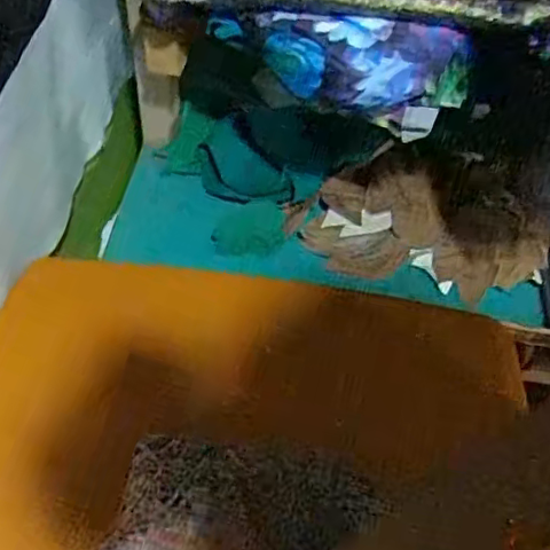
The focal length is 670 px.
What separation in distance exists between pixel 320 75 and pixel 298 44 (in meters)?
0.032

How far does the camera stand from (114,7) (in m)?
0.757

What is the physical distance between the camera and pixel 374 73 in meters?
0.554

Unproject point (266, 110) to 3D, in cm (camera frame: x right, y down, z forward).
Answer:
(-1.0, -20.4, 81.9)

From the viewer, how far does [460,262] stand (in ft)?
2.613

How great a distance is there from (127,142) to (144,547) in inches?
22.77

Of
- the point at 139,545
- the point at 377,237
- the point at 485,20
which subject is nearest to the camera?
the point at 139,545

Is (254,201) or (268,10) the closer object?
(268,10)

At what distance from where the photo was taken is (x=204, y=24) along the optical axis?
60.3cm

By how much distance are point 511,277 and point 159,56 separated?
0.466 meters

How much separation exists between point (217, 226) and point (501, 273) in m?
0.339

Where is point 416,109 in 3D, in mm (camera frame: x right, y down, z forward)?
(126, -147, 587)

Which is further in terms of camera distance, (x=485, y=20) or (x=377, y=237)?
(x=377, y=237)

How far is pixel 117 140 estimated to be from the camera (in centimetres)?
88.0

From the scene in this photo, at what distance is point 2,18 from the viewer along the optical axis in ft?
1.748

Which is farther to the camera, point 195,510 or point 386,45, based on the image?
point 386,45

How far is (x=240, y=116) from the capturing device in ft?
2.752

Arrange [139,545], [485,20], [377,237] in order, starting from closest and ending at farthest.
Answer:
[139,545]
[485,20]
[377,237]

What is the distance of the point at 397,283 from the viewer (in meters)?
0.770

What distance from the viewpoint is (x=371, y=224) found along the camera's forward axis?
792 mm

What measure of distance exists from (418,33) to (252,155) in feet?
1.056

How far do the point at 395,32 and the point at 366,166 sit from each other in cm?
31.4

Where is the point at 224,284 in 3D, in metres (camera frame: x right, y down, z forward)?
(-0.049, 0.009, 0.656)
